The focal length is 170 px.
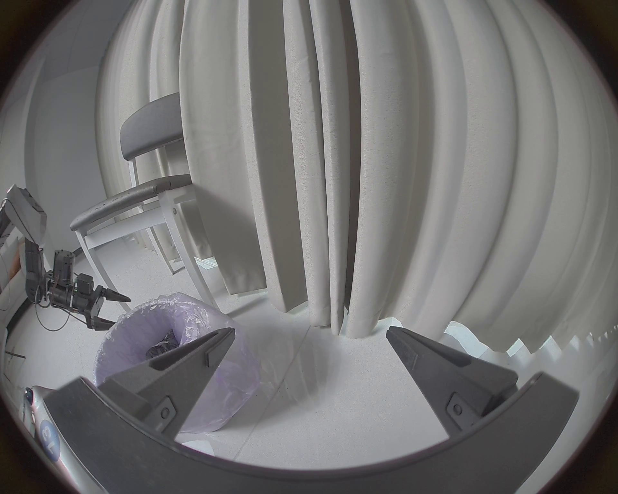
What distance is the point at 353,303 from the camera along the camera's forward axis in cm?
33.4

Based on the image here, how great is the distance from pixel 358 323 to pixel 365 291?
0.342 feet

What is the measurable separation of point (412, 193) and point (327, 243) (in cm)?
18.5

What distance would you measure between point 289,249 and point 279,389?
0.34 metres

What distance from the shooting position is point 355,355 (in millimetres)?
380

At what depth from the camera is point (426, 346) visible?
55mm

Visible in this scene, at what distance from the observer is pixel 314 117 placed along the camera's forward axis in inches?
7.96

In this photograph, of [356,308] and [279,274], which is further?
[279,274]

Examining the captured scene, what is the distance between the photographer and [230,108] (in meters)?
0.31

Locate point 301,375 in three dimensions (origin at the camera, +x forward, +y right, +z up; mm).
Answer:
(346, -16, -311)

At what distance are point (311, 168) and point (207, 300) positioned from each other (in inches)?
18.17

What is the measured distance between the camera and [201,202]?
1.330ft

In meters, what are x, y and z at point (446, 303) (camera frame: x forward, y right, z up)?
(0.278, 0.292, -0.118)

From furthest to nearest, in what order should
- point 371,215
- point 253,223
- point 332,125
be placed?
point 253,223
point 371,215
point 332,125

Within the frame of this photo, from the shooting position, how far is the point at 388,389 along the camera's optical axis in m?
0.29

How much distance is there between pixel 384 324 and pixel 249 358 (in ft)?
1.27

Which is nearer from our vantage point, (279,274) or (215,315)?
(215,315)

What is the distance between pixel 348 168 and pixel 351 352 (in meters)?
0.43

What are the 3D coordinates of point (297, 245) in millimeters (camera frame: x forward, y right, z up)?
(415, -26, 5)

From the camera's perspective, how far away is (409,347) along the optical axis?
0.06 meters

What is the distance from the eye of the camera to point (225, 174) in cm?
39.0

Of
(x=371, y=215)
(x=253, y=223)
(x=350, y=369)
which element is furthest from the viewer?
(x=253, y=223)

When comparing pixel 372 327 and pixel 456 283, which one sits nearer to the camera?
pixel 456 283
